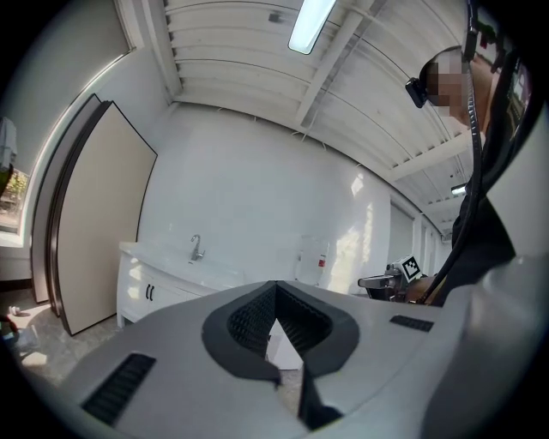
Input: The spot at pixel (230, 164): less than 0.6 metres from camera? (Y/N)
Output: N.
Input: Need the farther of the spot at pixel (190, 298) and the spot at pixel (383, 129) from the camera.
Output: spot at pixel (383, 129)
Input: distance camera the spot at pixel (316, 129)
Give it in metres.
Output: 1.62
Input: How far away does the spot at pixel (190, 216) sit from the point where this was shot? Give it in metres.
Output: 1.24
Input: Depth reading at the spot at pixel (307, 217)? Give it in metres.
Output: 1.56
